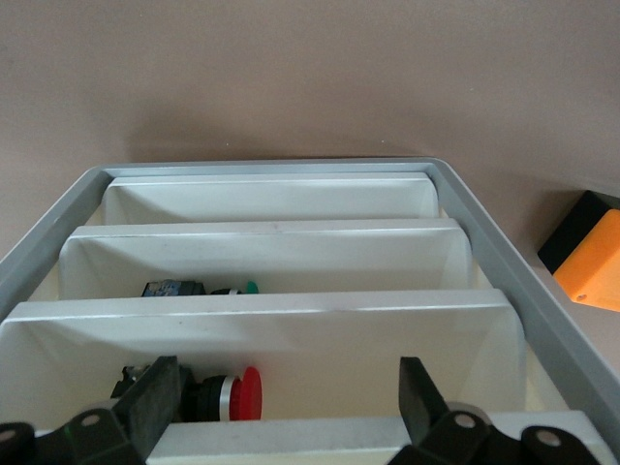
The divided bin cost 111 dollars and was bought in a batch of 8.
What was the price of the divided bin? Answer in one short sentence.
The divided bin cost 111 dollars.
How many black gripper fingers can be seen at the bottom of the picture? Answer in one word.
Two
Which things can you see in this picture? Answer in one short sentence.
There is a divided white bin with a grey rim, a red-capped part, a green-tipped part, an orange and black object, and black gripper fingers.
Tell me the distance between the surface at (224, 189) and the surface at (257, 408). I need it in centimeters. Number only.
16.3
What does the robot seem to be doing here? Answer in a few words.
Sorting or picking parts from a bin
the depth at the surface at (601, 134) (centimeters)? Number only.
29.5
